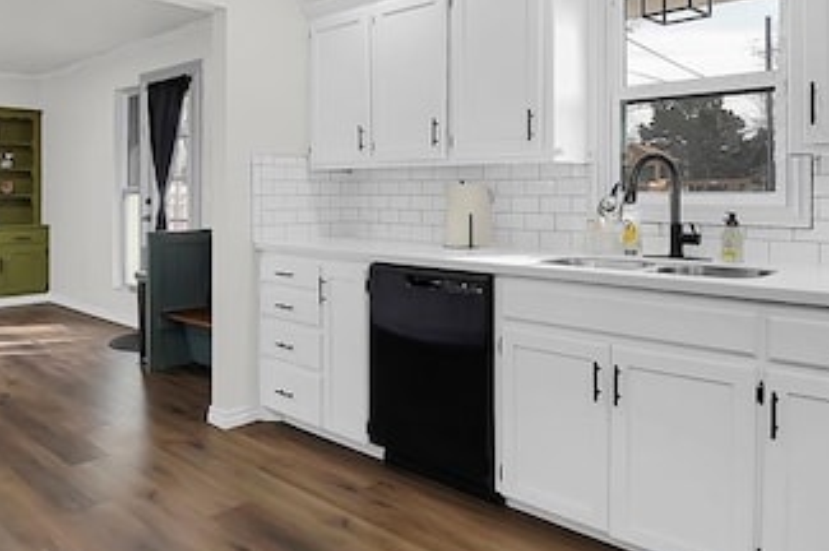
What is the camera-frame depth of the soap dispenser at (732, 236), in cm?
272.1
